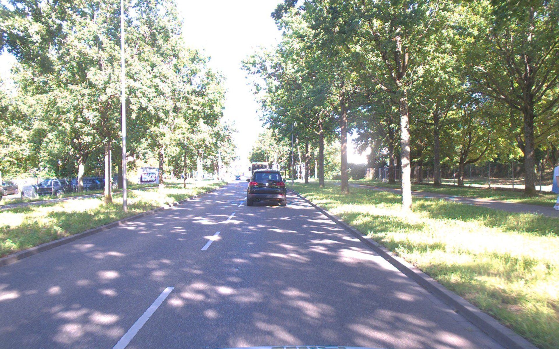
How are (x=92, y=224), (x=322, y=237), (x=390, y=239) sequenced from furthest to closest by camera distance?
(x=92, y=224) > (x=322, y=237) > (x=390, y=239)

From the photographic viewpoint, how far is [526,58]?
22.2 metres

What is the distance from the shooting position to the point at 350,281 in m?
6.63

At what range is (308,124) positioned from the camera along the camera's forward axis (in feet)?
136

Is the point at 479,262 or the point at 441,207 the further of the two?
the point at 441,207

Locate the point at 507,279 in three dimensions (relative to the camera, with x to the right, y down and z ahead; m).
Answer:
(2.77, 1.27, 5.83)

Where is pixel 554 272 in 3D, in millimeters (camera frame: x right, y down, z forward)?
(3511, 1251, 6095)

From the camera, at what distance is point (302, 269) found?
7452mm

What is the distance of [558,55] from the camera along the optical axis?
24.0 metres

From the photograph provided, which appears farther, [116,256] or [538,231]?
[538,231]

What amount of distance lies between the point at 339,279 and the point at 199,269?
7.45 ft

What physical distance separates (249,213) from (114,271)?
1015cm

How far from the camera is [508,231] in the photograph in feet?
36.8

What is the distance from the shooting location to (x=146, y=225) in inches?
575

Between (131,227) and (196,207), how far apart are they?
7249mm

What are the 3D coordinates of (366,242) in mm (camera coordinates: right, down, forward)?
(1851, 1502, 10521)

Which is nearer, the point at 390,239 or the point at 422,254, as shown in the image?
the point at 422,254

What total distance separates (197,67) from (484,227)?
2423cm

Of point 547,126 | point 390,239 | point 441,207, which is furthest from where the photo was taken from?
point 547,126

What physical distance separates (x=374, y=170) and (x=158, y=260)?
5627 cm

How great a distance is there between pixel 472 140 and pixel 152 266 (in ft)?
120

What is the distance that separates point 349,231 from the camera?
12553 mm

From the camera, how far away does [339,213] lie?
52.8 ft
